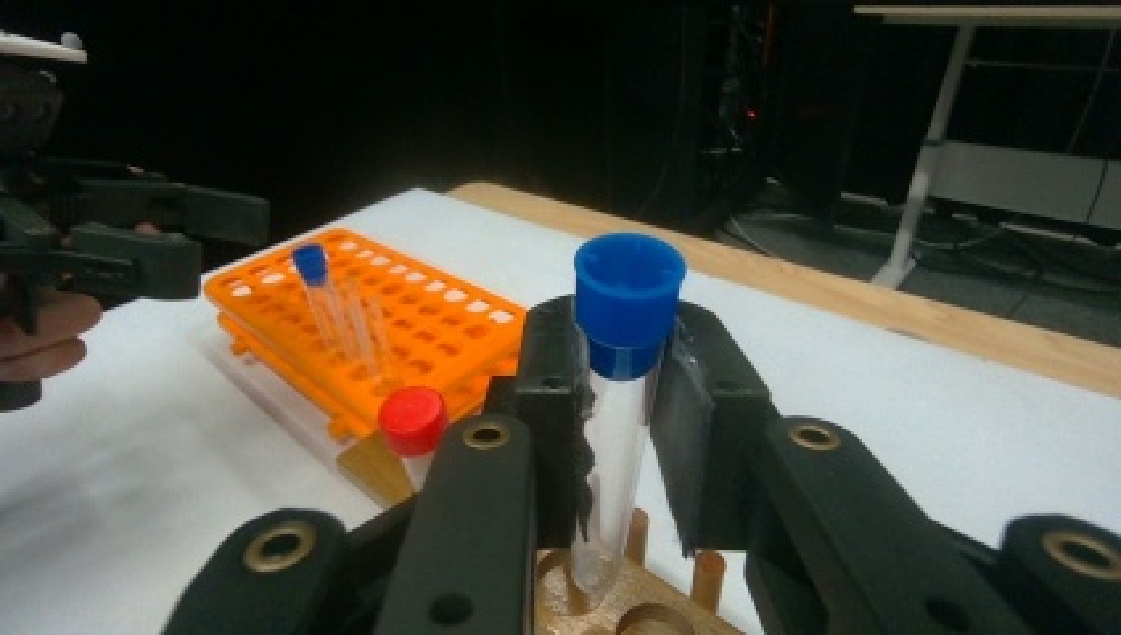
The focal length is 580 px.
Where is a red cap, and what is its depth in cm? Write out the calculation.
Pixel: (413, 414)
Edge pixels: (404, 390), (425, 453)
Size in the image = √((425 − 404)² + (453 − 390)²) = 66 px
Physical size ≈ 2.1 cm
Distance from the camera = focal length × physical size ÷ size in the image = 580 × 2.1 ÷ 66 = 18.5 cm
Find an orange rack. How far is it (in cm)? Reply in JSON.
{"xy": [453, 324], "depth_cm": 37.8}
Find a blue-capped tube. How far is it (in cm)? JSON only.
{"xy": [627, 265], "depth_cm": 7.6}
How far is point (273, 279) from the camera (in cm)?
43.9
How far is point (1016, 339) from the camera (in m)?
0.428
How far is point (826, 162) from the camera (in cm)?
165.3
